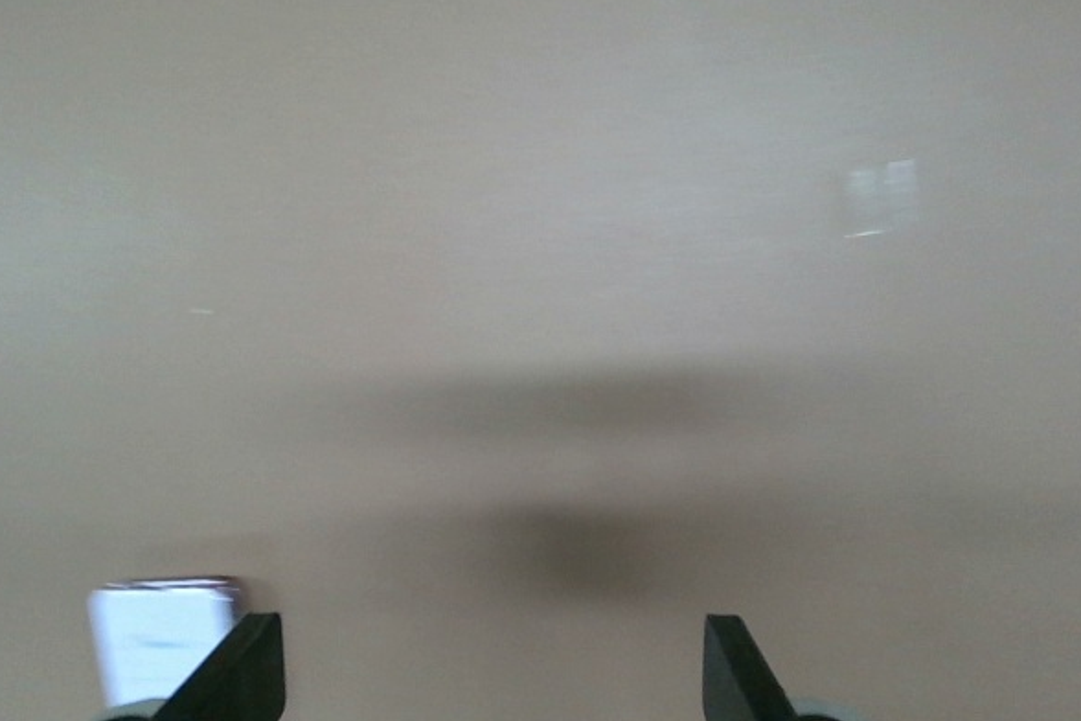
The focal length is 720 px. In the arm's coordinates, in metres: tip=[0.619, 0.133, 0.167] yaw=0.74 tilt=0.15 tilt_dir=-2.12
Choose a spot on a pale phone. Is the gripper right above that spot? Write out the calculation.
Pale phone: pixel (162, 622)
Where the gripper would land: (571, 444)
Gap right in the image ≈ -0.207 m
Gap up in the image ≈ -0.090 m
Image right, in the arm's axes = (cos(yaw), sin(yaw)) = (cos(0.74), sin(0.74)) = (0.738, 0.674)
Image up, in the arm's axes = (-sin(yaw), cos(yaw)) = (-0.674, 0.738)
Move = gap right × image right + gap up × image up = -0.207 × (0.738, 0.674) + (-0.090) × (-0.674, 0.738) = (-0.092, -0.206) m
Goal = tip + move = (0.619, 0.133) + (-0.092, -0.206) = (0.527, -0.073) m
Length of the move = √((-0.092)² + (-0.206)²) = 0.226 m
Lined up (within 0.02 m)? 0.226 ≥ 0.02, so no
